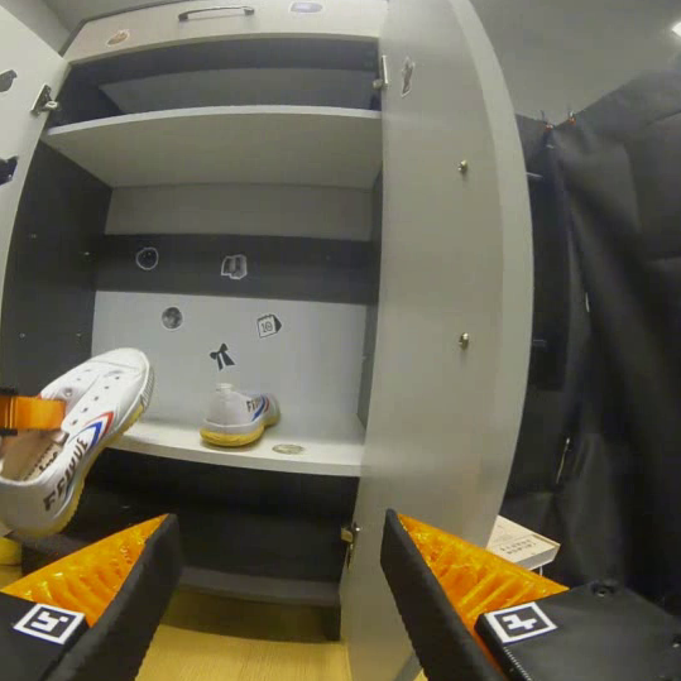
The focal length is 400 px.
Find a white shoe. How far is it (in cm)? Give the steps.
Pixel: (244, 413)
Edges: (207, 411), (267, 427)
Span in pixels = √((267 − 207)² + (427 − 411)²) = 62 px
Physical span ≈ 7.3 cm
Distance = focal length × physical span / span in pixels = 400 × 7.3 / 62 = 47.1 cm
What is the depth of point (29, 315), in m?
0.507
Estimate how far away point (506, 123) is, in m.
0.131
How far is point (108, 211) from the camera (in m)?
0.674
